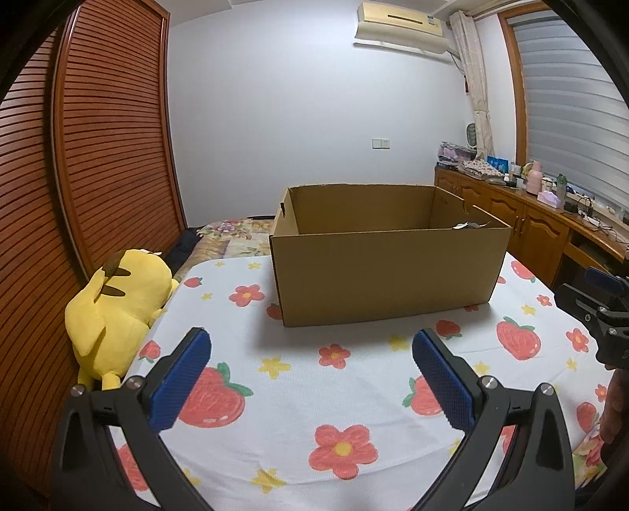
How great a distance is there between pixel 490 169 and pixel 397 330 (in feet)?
6.583

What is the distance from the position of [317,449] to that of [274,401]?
6.4cm

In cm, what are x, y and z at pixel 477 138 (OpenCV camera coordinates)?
(144.7, -107.3, 154.9)

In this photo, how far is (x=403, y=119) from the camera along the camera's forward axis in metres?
1.821

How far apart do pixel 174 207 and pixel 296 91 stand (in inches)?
55.19

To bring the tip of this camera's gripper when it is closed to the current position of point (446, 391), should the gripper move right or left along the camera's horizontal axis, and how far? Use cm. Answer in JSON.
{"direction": "right", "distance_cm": 5.0}

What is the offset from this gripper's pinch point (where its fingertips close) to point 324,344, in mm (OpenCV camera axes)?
(14, 61, 134)

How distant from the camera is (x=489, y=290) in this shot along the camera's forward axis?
28.0 cm

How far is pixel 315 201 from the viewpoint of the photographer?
0.443m

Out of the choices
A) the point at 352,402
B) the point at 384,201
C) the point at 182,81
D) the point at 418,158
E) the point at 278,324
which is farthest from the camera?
the point at 418,158

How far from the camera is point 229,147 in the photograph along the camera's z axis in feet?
6.041

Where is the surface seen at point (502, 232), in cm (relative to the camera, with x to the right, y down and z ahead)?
(23.9, -3.6, 23.3)

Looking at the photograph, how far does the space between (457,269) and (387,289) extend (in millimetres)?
95

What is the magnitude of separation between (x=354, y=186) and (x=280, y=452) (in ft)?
1.382

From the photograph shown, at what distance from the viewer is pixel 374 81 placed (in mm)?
1636

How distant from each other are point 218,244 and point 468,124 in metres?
2.536

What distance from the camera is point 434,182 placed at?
6.929 feet

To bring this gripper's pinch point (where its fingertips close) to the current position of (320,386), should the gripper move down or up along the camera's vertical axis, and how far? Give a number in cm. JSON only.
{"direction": "down", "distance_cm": 8.9}

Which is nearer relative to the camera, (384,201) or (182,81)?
(384,201)

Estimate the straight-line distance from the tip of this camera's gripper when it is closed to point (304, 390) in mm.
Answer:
121

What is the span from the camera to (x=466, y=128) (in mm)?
1826

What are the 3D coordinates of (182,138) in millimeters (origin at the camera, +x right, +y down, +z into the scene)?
(-1161, -1088, 1738)

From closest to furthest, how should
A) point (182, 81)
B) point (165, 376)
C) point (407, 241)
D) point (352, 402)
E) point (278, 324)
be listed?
1. point (165, 376)
2. point (352, 402)
3. point (407, 241)
4. point (278, 324)
5. point (182, 81)

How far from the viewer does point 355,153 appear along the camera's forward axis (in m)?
1.970

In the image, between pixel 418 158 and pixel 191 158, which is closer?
pixel 191 158

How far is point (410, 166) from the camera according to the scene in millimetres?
2046

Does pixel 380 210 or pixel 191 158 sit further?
pixel 191 158
